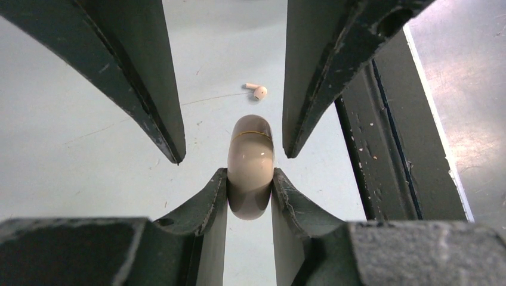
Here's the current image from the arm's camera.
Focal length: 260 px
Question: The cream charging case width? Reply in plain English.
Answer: Close to 0.022 m.

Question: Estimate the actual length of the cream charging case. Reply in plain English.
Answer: It's about 0.055 m long.

